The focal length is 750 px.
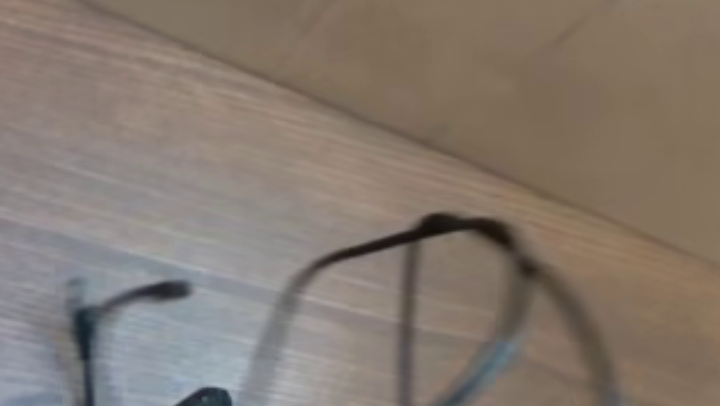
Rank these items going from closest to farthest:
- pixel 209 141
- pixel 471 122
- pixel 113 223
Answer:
pixel 113 223 < pixel 209 141 < pixel 471 122

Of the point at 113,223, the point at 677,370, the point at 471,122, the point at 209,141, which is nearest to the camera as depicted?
the point at 113,223

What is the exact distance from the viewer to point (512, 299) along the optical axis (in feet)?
2.101

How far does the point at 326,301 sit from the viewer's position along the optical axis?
566mm

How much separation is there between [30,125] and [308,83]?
19.4 cm

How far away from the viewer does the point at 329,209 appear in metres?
0.592

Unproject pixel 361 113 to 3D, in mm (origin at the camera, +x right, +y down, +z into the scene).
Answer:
(3, -75, 631)

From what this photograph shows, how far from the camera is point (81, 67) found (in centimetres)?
54.6

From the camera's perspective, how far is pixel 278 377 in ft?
1.748

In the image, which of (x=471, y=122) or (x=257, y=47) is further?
(x=471, y=122)

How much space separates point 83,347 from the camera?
489 mm

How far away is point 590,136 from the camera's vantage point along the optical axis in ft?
1.972

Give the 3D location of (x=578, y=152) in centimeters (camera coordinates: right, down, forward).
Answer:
(18.9, -4.3, 62.5)

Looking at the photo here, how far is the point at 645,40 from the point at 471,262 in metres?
0.241

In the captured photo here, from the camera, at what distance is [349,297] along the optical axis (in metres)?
0.575

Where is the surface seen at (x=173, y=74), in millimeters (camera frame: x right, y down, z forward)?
(-133, -94, 573)

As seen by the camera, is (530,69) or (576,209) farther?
(576,209)

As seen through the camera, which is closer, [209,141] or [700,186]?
[209,141]

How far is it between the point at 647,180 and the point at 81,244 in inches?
18.00

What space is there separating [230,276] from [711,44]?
14.59 inches

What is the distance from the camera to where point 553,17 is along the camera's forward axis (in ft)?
1.598

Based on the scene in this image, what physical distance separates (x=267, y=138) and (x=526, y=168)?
0.760 ft

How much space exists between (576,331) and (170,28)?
0.421 meters
